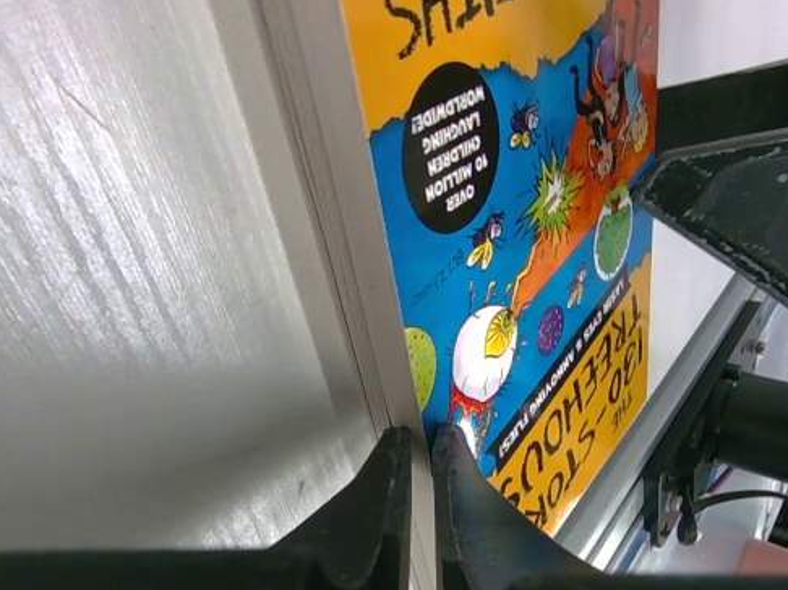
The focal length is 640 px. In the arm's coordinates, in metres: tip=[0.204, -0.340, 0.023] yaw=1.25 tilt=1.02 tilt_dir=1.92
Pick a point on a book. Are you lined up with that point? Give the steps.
Book: pixel (475, 117)
Going straight down, the gripper lands at: (372, 425)
Error right in the picture ≈ 0.007 m
Error up in the picture ≈ 0.072 m
Picture right, in the arm's axes = (cos(yaw), sin(yaw)) = (cos(1.25), sin(1.25)) = (0.315, 0.949)
Picture up, in the arm's axes = (-sin(yaw), cos(yaw)) = (-0.949, 0.315)
Move = error right × picture right + error up × picture up = 0.007 × (0.315, 0.949) + 0.072 × (-0.949, 0.315) = (-0.066, 0.029) m
Goal = tip + move = (0.204, -0.340) + (-0.066, 0.029) = (0.138, -0.311) m
Distance to move = √((-0.066)² + 0.029²) = 0.072 m
Lined up (within 0.02 m)? 0.072 ≥ 0.02, so no
